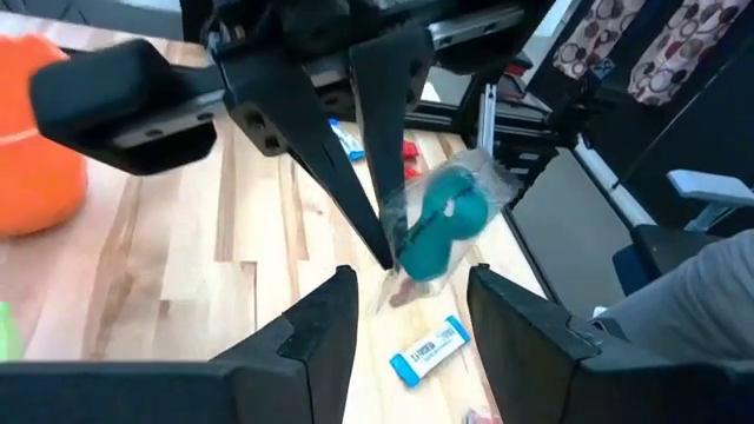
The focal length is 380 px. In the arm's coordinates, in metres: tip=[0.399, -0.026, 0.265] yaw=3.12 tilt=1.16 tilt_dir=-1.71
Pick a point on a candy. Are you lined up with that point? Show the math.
Candy: pixel (442, 230)
Going straight down, the gripper lands: below the image
Offset right in the image ≈ 0.010 m
Offset up in the image ≈ 0.021 m
Image right, in the arm's axes = (cos(yaw), sin(yaw)) = (cos(3.12), sin(3.12)) = (-1.000, 0.022)
Image up, in the arm's axes = (-sin(yaw), cos(yaw)) = (-0.022, -1.000)
Move = offset right · image right + offset up · image up = 0.010 · (-1.000, 0.022) + 0.021 · (-0.022, -1.000) = (-0.010, -0.021) m
New position = tip + move = (0.399, -0.026) + (-0.010, -0.021) = (0.389, -0.047) m
Length of the move = √((-0.010)² + (-0.021)²) = 0.023 m
Lined up (within 0.02 m)? 0.023 ≥ 0.02, so no
